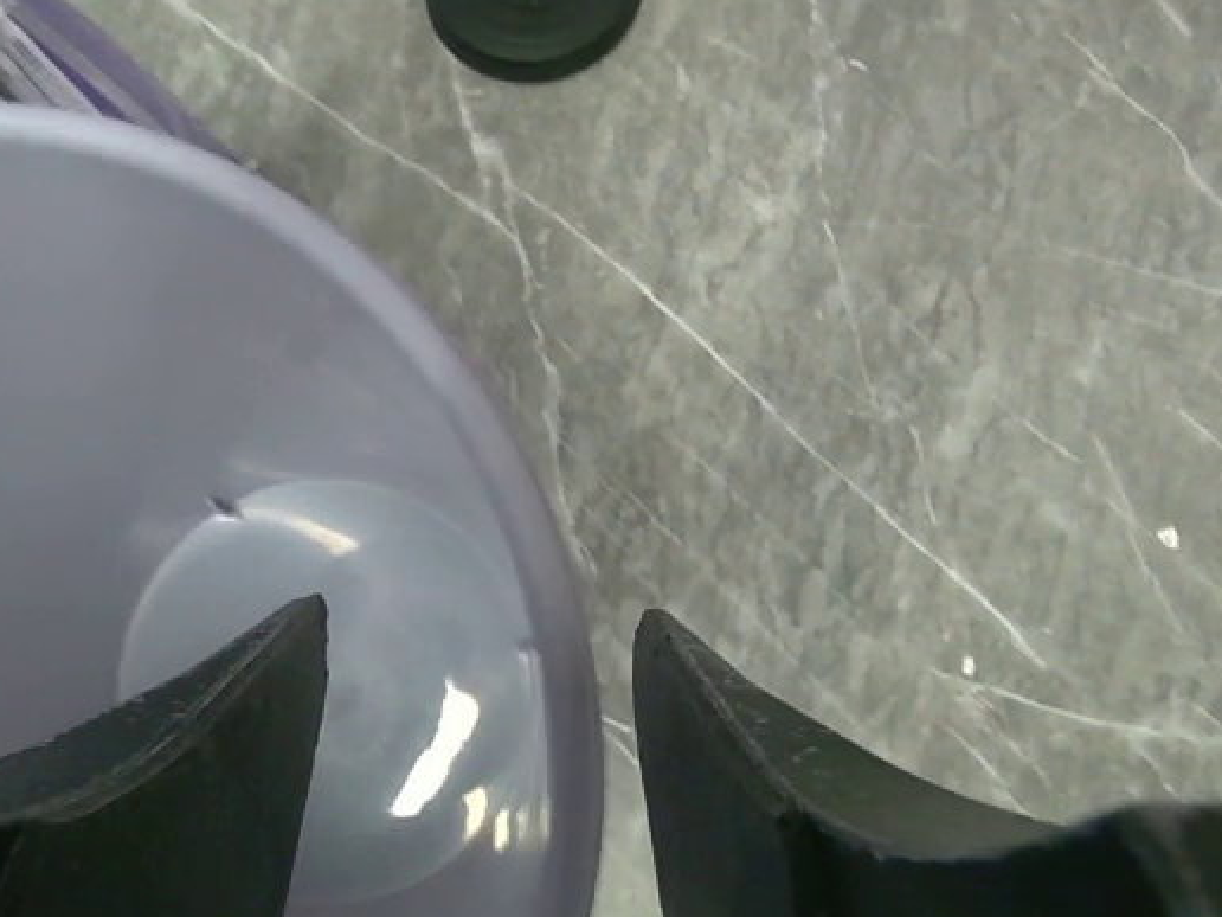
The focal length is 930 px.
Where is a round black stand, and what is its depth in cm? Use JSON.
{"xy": [522, 10], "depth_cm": 45.1}
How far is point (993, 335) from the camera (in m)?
0.426
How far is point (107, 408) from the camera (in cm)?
31.2
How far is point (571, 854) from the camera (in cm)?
16.8
